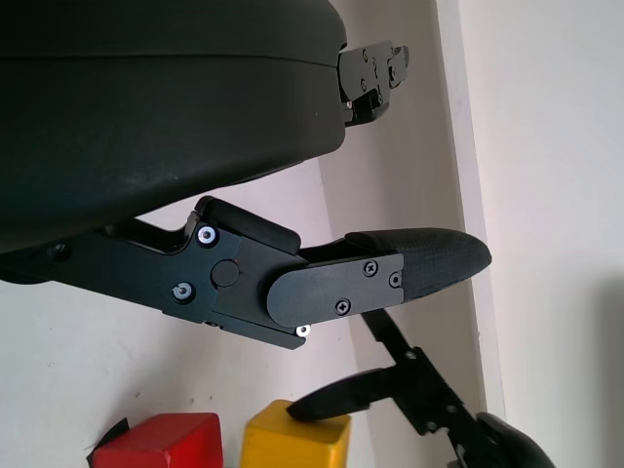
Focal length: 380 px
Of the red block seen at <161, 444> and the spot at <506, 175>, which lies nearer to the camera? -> red block seen at <161, 444>
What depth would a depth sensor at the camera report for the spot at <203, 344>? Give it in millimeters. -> 265
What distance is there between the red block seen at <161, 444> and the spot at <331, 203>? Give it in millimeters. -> 367
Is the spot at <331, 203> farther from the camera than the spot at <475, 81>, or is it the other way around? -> spot at <331, 203>
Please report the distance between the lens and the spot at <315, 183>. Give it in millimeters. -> 481
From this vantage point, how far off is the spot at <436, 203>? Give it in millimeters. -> 471
